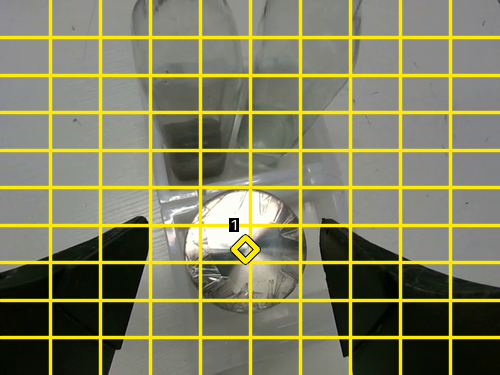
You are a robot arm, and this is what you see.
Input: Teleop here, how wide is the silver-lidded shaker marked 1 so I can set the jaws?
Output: 6.9 centimeters
